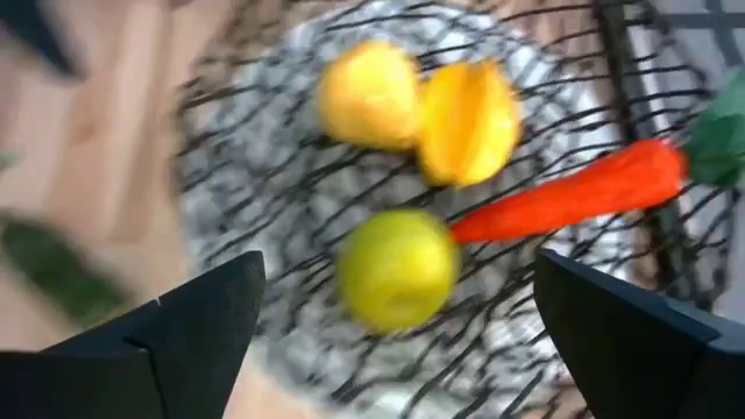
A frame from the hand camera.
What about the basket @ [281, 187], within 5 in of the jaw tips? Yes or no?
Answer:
no
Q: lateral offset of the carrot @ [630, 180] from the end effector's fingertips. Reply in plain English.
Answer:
5.2 in to the right.
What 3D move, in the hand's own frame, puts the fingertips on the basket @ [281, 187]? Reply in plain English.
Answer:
Shift 3.2 in to the left, 1.3 in down and 7.5 in forward.
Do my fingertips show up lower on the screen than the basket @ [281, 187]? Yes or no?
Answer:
Yes.
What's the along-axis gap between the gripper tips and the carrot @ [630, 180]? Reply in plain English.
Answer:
4.1 in ahead.
